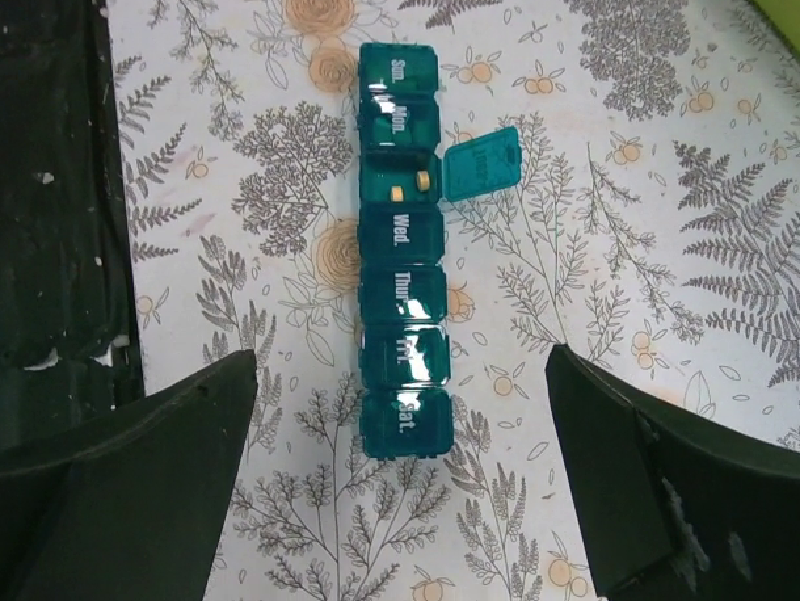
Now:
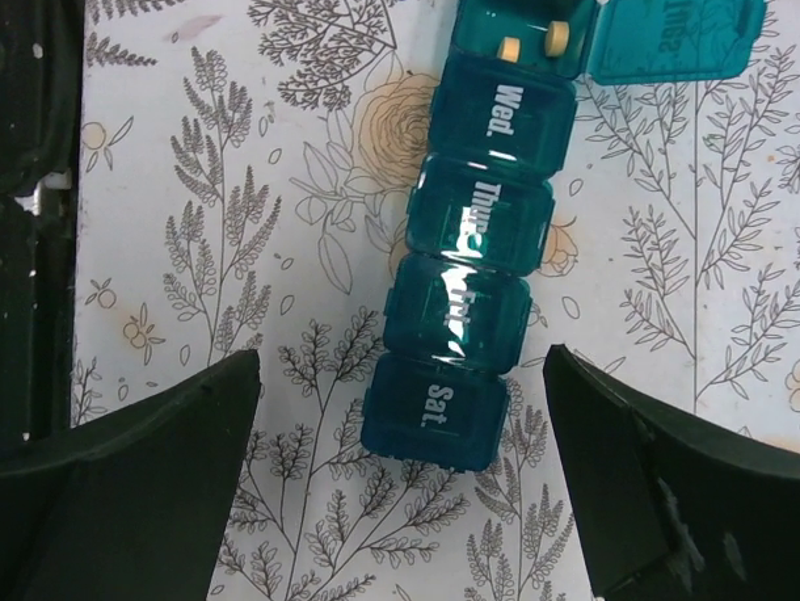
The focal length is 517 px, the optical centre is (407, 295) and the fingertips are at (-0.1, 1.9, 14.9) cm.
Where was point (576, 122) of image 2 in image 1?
[448, 225]
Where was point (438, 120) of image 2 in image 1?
[364, 243]
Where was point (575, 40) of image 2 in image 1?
[432, 179]
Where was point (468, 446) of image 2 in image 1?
[434, 439]
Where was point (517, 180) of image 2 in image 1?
[419, 266]
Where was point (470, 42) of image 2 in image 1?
[371, 195]
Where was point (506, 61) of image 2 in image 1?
[396, 200]
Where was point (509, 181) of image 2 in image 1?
[415, 268]
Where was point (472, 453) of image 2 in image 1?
[438, 442]
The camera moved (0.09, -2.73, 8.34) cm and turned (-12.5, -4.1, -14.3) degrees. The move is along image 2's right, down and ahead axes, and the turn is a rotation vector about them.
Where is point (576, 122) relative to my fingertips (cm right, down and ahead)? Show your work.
Same point in image 1: (448, 225)
Lens distortion: small
Without the rotation = (448, 225) rotated by (12.5, 4.1, 14.3) degrees = (520, 123)
Parallax in x = 520 - 576 = -56 px
Pixels from centre = 520 - 407 = 113 px
Depth = (focal length * move right - pixels from centre * move ahead) / parallax = (517 * 0.09 - 113 * 8.34) / (-56) = (46.53 - 942.42) / (-56) = -895.89 / (-56) = 16.0 cm
Right of the camera = (x - centre x) * depth / focal length = (576 - 407) * 16.0 / 517 = 5.2 cm
Down from the camera = (y - centre y) * depth / focal length = (122 - 295) * 16.0 / 517 = -5.4 cm
Offset = (right, down, depth) - fingertips = (5.2, -5.4, 16.0) - (-0.1, 1.9, 14.9) = (5.3, -7.3, 1.1) cm
Would closing now pinch that exact spot? no
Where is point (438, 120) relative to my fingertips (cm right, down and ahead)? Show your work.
Same point in image 1: (364, 243)
Lens distortion: small
Without the rotation = (364, 243) rotated by (12.5, 4.1, 14.3) degrees = (429, 121)
Parallax in x = 429 - 438 = -9 px, too small to triangulate
Estimated depth: about 14.3 cm
Right of the camera = (x - centre x) * depth / focal length = (438 - 407) * 14.3 / 517 = 0.9 cm
Down from the camera = (y - centre y) * depth / focal length = (120 - 295) * 14.3 / 517 = -4.8 cm
Offset = (right, down, depth) - fingertips = (0.9, -4.8, 14.3) - (-0.1, 1.9, 14.9) = (1.0, -6.7, -0.6) cm
Would closing now pinch that exact spot? no
